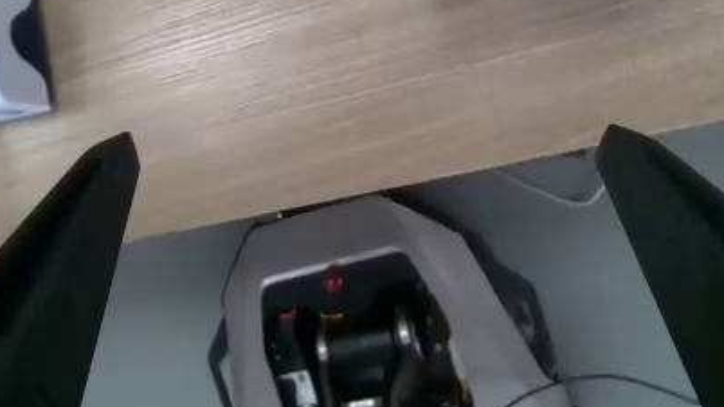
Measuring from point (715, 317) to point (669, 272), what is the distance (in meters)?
0.013

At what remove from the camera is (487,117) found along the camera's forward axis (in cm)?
37.8

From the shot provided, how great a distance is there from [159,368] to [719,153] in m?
1.179

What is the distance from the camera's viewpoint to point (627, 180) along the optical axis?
0.113 metres

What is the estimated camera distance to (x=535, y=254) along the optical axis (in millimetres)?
1128

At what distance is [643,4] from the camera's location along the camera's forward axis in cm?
34.9

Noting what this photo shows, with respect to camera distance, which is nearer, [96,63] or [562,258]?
[96,63]

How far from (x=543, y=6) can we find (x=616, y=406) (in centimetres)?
97.5

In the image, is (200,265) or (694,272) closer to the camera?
(694,272)

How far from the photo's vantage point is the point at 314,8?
1.289ft

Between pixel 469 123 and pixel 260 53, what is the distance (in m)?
0.152

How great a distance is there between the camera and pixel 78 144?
0.451 metres

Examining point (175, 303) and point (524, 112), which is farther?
point (175, 303)

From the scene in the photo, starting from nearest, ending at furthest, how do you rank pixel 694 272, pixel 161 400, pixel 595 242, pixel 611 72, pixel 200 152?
pixel 694 272 → pixel 611 72 → pixel 200 152 → pixel 595 242 → pixel 161 400

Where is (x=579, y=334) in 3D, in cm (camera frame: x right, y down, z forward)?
(39.8, 23.9, 112.5)

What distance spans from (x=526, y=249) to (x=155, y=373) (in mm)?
851

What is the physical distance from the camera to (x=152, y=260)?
1.277 m

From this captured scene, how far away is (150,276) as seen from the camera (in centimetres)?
128.5

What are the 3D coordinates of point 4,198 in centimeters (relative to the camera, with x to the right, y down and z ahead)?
(-30.4, -0.4, 47.8)

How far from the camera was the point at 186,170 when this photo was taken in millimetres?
432

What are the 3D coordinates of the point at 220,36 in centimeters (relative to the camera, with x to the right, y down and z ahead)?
(-10.2, -12.1, 41.2)

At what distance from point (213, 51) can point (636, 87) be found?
279mm

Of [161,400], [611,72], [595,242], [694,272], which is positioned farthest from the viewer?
[161,400]
